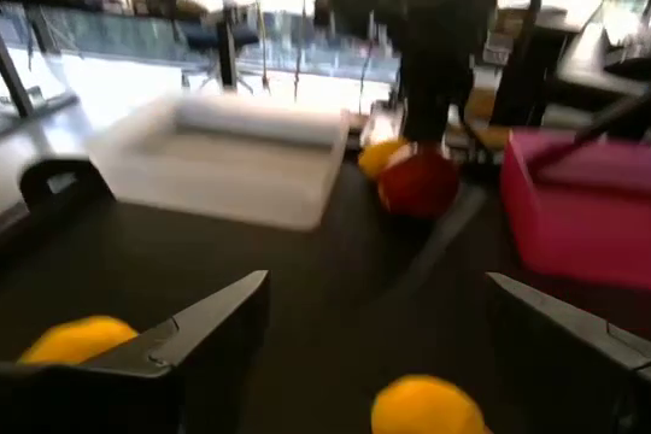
In which direction and by how much should the end effector translate sideways to align with the yellow fruit near <429, 408>?
Options: right 3.9 centimetres | left 3.9 centimetres
right 3.9 centimetres
Along the gripper frame's vertical axis, how far is the yellow fruit near <429, 408> from where the gripper points?
Options: down 12.1 centimetres | up 12.1 centimetres
down 12.1 centimetres
